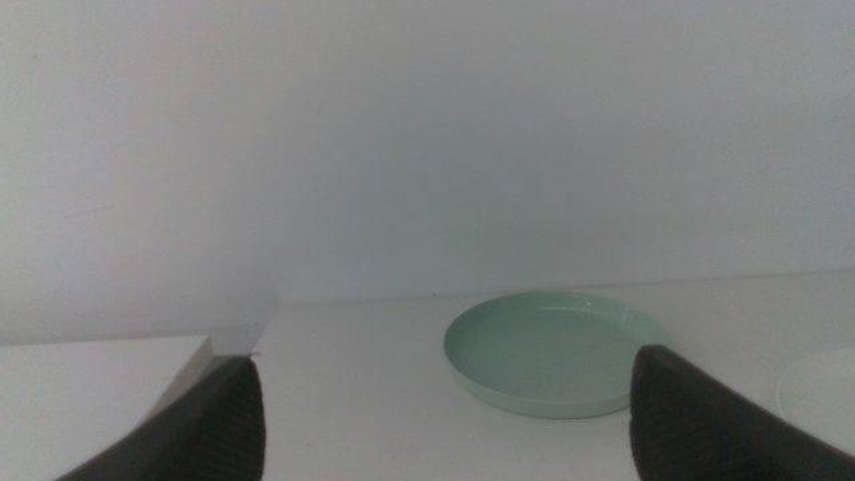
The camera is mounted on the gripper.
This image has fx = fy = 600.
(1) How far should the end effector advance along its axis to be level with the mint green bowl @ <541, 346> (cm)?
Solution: Close to 35.4 cm.
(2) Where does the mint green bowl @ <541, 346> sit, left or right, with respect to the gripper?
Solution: The answer is right.
